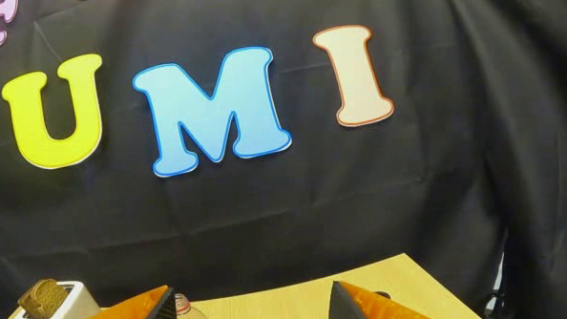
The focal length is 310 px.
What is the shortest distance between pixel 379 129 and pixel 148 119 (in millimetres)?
590

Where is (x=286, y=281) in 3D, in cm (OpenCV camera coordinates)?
(1.6, 37.6, 78.2)

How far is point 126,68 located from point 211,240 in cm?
54.0

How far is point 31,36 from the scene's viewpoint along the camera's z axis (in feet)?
1.88

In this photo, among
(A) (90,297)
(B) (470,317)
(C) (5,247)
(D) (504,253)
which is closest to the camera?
(B) (470,317)

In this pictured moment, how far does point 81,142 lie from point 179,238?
374 mm

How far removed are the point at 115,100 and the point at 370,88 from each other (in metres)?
0.66

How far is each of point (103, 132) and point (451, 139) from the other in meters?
0.94

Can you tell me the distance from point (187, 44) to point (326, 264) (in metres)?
0.75

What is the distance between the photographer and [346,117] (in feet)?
2.55

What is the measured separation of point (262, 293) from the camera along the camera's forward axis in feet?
2.17

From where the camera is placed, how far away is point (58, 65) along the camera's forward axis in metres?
0.61

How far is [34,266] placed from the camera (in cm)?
61.9

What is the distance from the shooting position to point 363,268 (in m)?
0.70

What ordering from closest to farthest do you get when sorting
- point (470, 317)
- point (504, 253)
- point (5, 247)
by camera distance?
point (470, 317) → point (5, 247) → point (504, 253)

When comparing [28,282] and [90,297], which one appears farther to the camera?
[28,282]

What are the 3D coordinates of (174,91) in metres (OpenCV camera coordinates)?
(-0.262, -0.190, 0.699)

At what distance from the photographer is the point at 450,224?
0.79 metres

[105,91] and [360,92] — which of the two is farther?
[360,92]

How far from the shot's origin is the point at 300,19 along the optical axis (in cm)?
75.6

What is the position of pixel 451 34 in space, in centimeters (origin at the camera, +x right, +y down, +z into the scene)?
(53.7, -43.3, 78.3)

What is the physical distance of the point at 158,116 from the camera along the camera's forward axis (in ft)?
2.28
